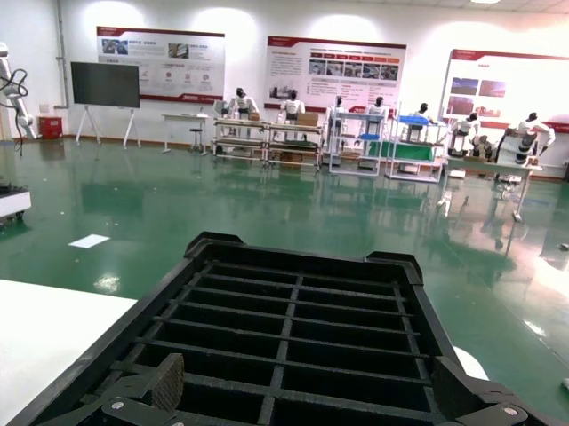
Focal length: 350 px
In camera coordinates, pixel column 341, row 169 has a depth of 5.89 m.
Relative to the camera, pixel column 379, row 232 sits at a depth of 3.33 m.
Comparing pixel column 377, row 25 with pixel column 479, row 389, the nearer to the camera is pixel column 479, row 389.
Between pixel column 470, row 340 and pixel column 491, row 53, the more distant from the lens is pixel column 491, row 53.
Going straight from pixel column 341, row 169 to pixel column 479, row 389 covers 5.90 m.
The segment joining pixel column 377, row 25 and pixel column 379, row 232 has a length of 4.22 m.
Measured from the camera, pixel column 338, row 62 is 6.00 m away.
